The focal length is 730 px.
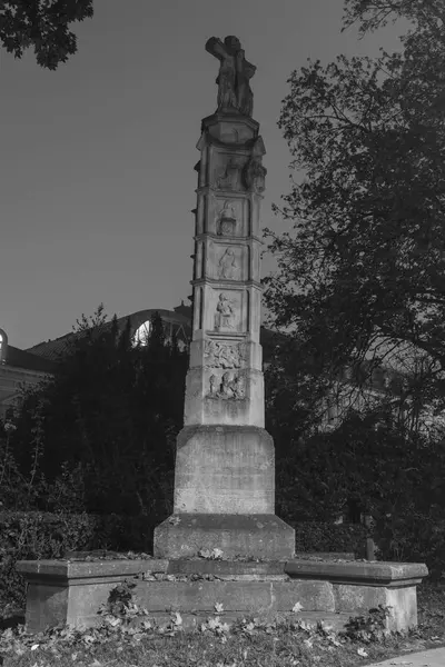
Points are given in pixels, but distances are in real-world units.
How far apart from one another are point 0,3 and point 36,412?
10.5 metres

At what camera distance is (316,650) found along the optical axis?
6.13 metres

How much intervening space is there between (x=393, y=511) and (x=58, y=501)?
22.1 feet

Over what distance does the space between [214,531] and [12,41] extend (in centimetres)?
545

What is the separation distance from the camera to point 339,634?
269 inches

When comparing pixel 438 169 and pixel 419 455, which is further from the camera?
pixel 419 455

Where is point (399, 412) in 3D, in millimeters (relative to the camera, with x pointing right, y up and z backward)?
(4256, -1908, -17484)

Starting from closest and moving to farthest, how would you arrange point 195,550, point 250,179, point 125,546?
point 195,550 < point 250,179 < point 125,546

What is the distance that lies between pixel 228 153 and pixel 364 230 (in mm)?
7478

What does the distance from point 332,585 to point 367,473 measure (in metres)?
9.83

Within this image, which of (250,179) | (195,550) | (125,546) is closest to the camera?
(195,550)

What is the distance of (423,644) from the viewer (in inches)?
272

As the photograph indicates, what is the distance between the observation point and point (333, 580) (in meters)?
7.42

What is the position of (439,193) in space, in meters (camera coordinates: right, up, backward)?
(4.34, 2.79, -14.55)

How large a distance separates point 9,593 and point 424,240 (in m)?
9.64

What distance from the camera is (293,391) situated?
656 inches

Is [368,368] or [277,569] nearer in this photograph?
[277,569]

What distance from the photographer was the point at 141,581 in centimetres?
721

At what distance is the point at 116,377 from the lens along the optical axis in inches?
755

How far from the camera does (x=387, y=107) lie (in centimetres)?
1698

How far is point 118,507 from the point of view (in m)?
14.3

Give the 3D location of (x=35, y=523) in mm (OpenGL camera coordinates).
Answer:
(-2662, -2693, -10352)
